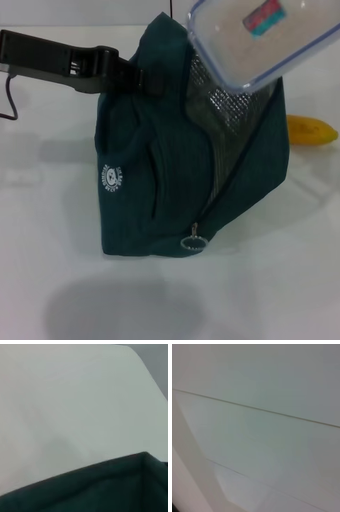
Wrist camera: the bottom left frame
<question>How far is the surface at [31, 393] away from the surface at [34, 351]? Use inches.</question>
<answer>2.7 in.</answer>
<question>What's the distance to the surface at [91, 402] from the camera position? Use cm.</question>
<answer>64.6 cm.</answer>
